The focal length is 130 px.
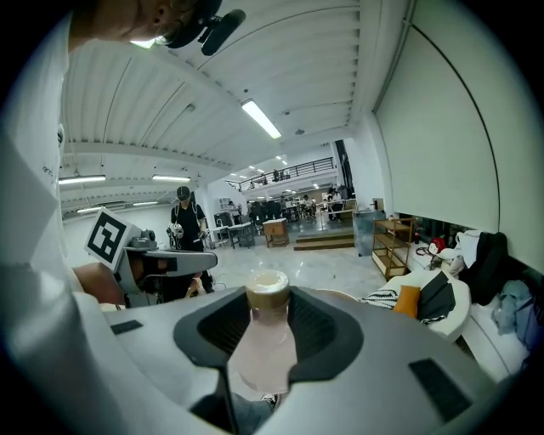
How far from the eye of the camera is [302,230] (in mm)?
3860

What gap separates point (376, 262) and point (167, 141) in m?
4.22

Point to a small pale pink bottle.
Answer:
[265, 336]

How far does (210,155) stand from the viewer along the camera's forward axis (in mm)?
3049

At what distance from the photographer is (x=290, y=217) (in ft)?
17.38

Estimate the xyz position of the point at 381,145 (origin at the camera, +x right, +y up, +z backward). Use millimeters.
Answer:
(1874, 1314, -1578)

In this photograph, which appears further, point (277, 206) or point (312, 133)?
point (277, 206)

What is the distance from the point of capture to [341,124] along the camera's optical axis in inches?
96.69

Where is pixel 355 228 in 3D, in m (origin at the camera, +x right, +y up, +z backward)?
(1.584, -0.093, -2.137)

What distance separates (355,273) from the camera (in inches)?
62.50

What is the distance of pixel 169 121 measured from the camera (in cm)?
139.6

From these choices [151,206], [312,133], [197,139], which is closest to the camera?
[197,139]

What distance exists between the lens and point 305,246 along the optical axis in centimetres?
295.3

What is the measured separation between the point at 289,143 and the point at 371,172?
2179 mm

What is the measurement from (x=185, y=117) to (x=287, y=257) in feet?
10.61

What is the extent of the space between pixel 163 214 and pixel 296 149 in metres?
5.91

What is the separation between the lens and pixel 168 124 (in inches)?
57.49

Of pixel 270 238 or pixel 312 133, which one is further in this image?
pixel 270 238
